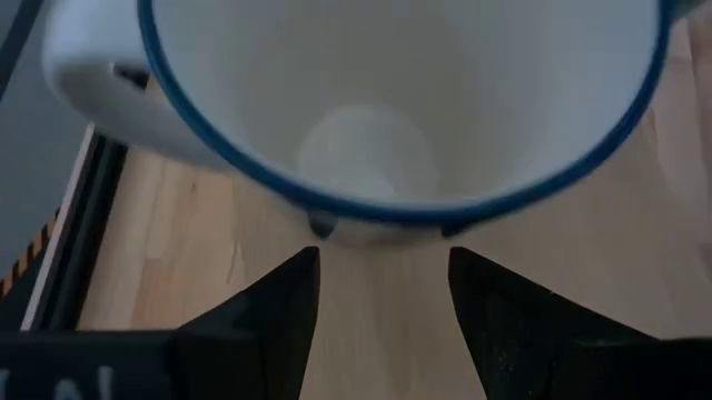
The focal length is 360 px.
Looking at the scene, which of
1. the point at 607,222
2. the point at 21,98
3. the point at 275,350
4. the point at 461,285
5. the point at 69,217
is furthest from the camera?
the point at 21,98

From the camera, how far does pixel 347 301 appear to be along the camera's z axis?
28.7 cm

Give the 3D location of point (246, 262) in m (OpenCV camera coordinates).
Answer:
(-0.091, 0.048, 0.292)

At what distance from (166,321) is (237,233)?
8.5 cm

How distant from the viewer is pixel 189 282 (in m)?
0.287

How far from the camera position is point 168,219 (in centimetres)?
30.0

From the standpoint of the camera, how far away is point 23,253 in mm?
1067

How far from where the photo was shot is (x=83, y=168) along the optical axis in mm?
293

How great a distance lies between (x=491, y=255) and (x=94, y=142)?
0.346 metres

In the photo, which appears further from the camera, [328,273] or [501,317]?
[328,273]

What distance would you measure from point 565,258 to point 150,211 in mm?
352

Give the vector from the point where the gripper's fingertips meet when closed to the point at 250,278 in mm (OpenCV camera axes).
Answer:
(-96, 41, 179)

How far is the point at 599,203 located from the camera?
317 mm

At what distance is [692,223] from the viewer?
315 mm

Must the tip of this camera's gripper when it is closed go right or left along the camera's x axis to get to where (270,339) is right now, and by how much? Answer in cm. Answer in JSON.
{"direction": "left", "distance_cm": 2.5}

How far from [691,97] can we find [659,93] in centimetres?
3.1

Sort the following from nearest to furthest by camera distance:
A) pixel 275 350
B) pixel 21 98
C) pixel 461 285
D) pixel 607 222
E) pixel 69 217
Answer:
pixel 275 350 < pixel 461 285 < pixel 69 217 < pixel 607 222 < pixel 21 98

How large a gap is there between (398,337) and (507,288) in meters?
0.222

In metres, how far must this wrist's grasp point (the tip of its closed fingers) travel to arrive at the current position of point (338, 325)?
0.190

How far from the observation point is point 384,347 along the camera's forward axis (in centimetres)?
27.9

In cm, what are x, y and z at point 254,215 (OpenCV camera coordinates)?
(-8.7, 1.0, 30.2)

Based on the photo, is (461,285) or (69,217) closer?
(461,285)

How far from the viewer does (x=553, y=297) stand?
7.3cm

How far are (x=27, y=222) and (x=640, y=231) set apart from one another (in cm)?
148.2

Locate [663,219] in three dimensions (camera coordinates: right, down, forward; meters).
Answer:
(0.270, 0.014, 0.315)

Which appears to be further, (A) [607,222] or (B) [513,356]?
(A) [607,222]

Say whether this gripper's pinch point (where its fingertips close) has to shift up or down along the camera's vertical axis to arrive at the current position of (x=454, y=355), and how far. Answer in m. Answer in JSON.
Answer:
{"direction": "down", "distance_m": 0.099}
